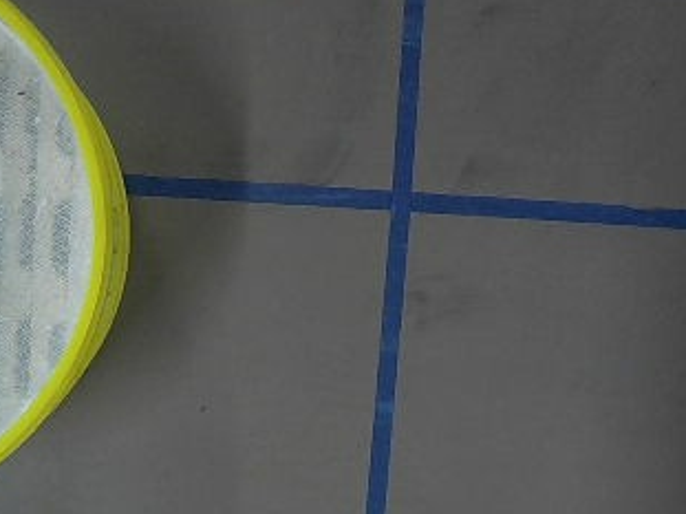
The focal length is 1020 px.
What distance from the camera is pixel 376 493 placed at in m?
0.517

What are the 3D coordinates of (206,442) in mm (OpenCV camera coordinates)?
(-68, 92, 503)

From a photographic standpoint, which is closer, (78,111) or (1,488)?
(78,111)

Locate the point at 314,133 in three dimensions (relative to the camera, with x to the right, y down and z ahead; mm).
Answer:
(-15, -60, 511)

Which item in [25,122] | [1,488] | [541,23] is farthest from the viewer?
[541,23]

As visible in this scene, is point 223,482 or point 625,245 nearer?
point 223,482

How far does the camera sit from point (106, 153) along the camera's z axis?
16.44 inches

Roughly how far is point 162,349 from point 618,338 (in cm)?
23.2

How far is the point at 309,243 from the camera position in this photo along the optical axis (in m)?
0.511

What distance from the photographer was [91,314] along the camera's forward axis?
1.232ft

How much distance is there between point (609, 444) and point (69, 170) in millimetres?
308

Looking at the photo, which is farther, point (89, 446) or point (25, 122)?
point (89, 446)

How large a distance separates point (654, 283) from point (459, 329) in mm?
102

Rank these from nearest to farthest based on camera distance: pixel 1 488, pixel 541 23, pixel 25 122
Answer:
1. pixel 25 122
2. pixel 1 488
3. pixel 541 23

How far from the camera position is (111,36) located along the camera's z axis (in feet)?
1.622

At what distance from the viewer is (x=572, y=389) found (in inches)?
21.01

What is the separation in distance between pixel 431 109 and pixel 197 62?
0.117 metres

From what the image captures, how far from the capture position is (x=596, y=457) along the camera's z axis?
53.6 cm

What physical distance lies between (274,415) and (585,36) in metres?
0.242

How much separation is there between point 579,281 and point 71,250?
0.260m

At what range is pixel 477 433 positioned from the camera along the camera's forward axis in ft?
1.724

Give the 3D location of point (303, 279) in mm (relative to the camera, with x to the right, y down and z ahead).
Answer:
(-20, 11, 510)

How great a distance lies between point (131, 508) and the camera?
497 mm
